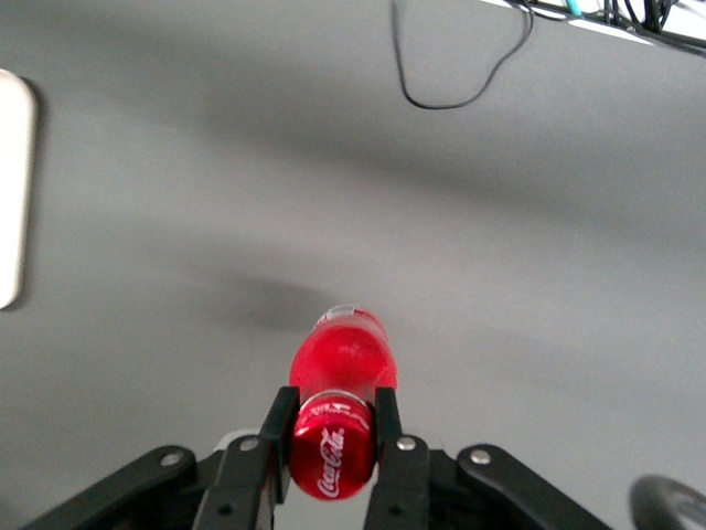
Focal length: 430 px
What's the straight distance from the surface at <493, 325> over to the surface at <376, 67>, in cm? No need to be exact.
Roughly 32 centimeters in a straight line.
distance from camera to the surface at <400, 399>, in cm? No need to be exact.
The surface at <400, 399> sits about 50 centimeters away.
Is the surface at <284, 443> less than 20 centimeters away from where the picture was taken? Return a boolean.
True
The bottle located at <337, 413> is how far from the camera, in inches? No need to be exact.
I'd say 5 inches.
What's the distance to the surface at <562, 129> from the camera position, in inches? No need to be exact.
That's 18 inches.
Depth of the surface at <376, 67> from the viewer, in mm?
Approximately 454 millimeters.
